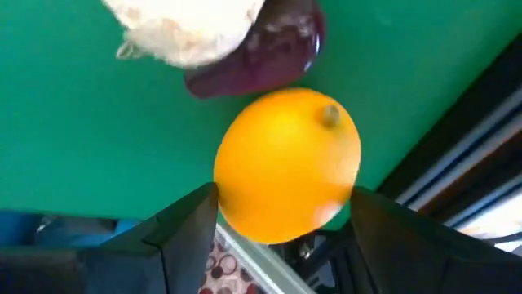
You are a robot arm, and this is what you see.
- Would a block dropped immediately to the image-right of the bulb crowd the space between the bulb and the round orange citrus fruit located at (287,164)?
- Yes
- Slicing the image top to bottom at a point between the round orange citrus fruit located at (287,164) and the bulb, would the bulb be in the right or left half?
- Left
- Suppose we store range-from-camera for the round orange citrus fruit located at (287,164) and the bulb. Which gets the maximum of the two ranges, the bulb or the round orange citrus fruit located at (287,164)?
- The round orange citrus fruit
